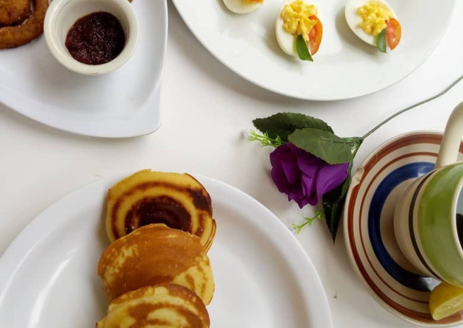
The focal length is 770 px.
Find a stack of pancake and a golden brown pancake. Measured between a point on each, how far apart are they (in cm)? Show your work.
Stack of pancake: at (157, 251), depth ~ 60.6 cm
Golden brown pancake: at (156, 262), depth ~ 60.8 cm
Gap in the image plane ~ 0.9 cm
Depth gap = 60.8 - 60.6 = 0.2 cm
Total distance = sqrt(gap in the image plane**2 + depth gap**2) = sqrt(0.9**2 + 0.2**2) = 0.9 cm
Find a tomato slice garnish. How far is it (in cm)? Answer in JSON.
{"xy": [315, 35], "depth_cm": 70.1}
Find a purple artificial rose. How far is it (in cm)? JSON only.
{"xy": [304, 174], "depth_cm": 64.8}
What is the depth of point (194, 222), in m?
0.631
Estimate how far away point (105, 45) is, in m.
0.637
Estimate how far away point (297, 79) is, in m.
0.693
